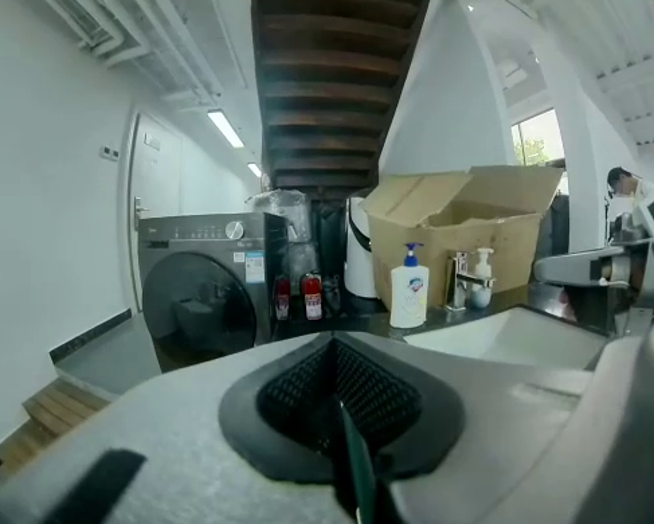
measured depth of the spot at pixel (151, 281):
0.64 meters
depth to the spot at pixel (239, 85):
1.57 meters
depth of the spot at pixel (441, 120):
1.14 meters
deeper of the spot at pixel (231, 196) and the spot at pixel (316, 163):
The spot at pixel (231, 196)
the spot at pixel (302, 219) z distance from camera:
1.54 meters
the spot at pixel (470, 172) z-depth:
0.97 meters
